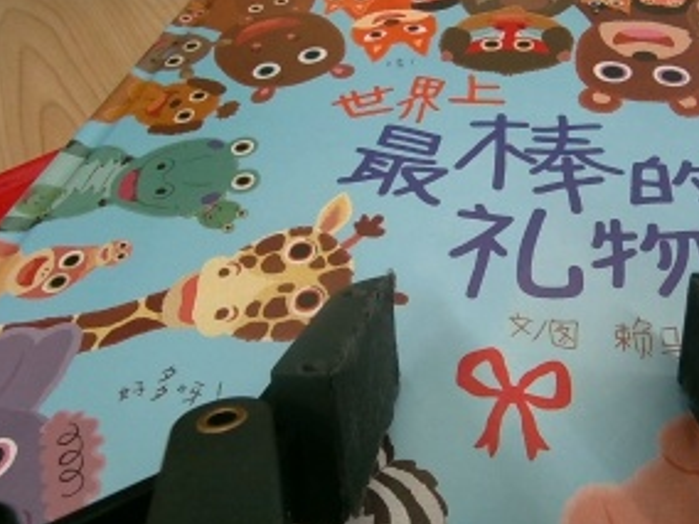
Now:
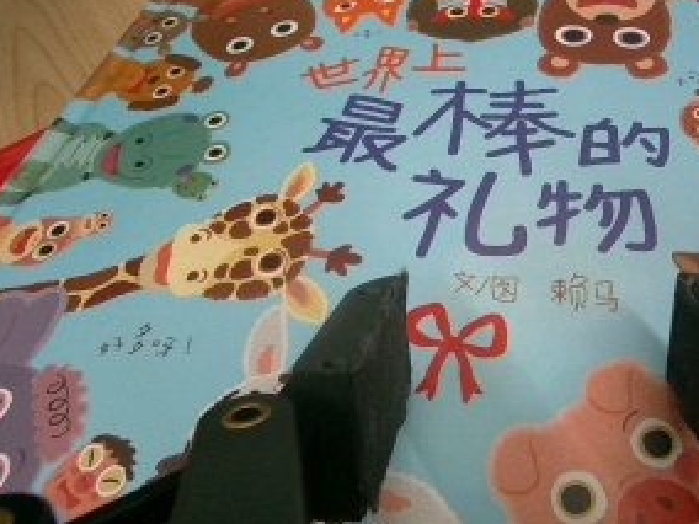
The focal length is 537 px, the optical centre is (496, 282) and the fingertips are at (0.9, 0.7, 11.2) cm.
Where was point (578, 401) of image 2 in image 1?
[654, 459]
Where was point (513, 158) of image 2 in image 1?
[561, 195]
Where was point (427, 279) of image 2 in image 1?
[479, 321]
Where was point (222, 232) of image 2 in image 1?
[253, 266]
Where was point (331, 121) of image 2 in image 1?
[366, 151]
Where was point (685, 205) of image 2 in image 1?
out of view
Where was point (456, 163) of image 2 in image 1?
[502, 198]
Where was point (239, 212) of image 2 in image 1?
[271, 245]
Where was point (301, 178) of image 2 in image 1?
[337, 210]
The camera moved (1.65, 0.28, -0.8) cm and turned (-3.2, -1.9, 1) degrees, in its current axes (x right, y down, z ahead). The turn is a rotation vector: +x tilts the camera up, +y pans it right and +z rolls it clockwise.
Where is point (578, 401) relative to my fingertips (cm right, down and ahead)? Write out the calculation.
Match in image 1: (654, 459)
Lens distortion: small
Corrected for the turn = (654, 459) rotated by (3.2, 1.9, -1) degrees = (674, 425)
Disparity in x = 674 - 578 = 96 px
Pixels from centre = 674 - 496 = 178 px
Depth = (focal length * move right - pixels from centre * move ahead) / disparity = (537 * 1.65 - 178 * (-0.8)) / 96 = (886.05 - (-142.4)) / 96 = 1028.45 / 96 = 10.7 cm
Right of the camera = (x - centre x) * depth / focal length = (578 - 496) * 10.7 / 537 = 1.6 cm
Down from the camera = (y - centre y) * depth / focal length = (401 - 282) * 10.7 / 537 = 2.4 cm
From the fingertips = (right, down, depth) - fingertips = (1.6, 2.4, 10.7) - (0.9, 0.7, 11.2) = (0.7, 1.7, -0.5) cm
Between the fingers? maybe
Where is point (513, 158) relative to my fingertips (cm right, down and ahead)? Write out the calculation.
Match in image 1: (561, 195)
Lens distortion: small
Corrected for the turn = (561, 195) rotated by (3.2, 1.9, -1) degrees = (578, 162)
Disparity in x = 578 - 513 = 65 px
Pixels from centre = 578 - 496 = 82 px
Depth = (focal length * move right - pixels from centre * move ahead) / disparity = (537 * 1.65 - 82 * (-0.8)) / 65 = (886.05 - (-65.6)) / 65 = 951.65 / 65 = 14.6 cm
Right of the camera = (x - centre x) * depth / focal length = (513 - 496) * 14.6 / 537 = 0.5 cm
Down from the camera = (y - centre y) * depth / focal length = (158 - 282) * 14.6 / 537 = -3.4 cm
From the fingertips = (right, down, depth) - fingertips = (0.5, -3.4, 14.6) - (0.9, 0.7, 11.2) = (-0.4, -4.1, 3.4) cm
Between the fingers? no
